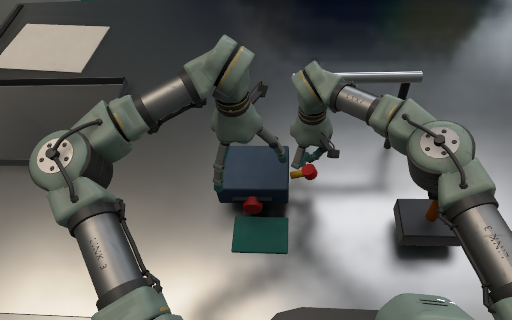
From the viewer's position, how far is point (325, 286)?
91.3cm

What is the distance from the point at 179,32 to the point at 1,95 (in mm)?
678

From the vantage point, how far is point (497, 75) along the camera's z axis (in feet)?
4.195

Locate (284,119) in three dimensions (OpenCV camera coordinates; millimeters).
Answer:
(89, -126, 1236)

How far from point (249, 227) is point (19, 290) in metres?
0.580

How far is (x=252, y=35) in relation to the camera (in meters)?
1.508

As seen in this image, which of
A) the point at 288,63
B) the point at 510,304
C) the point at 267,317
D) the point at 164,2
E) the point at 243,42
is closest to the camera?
the point at 510,304

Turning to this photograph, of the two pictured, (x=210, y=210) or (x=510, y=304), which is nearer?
(x=510, y=304)

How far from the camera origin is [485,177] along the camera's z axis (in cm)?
54.2

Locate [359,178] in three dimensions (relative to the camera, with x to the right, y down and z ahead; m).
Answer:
(0.283, 0.051, 1.083)

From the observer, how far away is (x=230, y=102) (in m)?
0.648

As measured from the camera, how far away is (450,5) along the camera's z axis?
1525 millimetres

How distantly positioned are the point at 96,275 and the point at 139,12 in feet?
4.670

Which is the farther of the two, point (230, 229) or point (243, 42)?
point (243, 42)

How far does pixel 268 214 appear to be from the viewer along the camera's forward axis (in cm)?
103.8

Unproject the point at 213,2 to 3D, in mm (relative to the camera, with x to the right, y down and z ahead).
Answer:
(-179, -663, 1667)

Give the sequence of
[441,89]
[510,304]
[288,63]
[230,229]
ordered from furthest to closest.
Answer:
[288,63] > [441,89] > [230,229] > [510,304]

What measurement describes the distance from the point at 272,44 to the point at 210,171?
1.960ft

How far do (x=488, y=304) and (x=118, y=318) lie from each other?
451mm

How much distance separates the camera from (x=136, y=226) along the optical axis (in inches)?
41.22

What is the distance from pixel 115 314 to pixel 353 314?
0.359 meters

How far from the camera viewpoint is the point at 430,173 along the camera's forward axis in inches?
22.68

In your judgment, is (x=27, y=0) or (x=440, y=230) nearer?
(x=440, y=230)
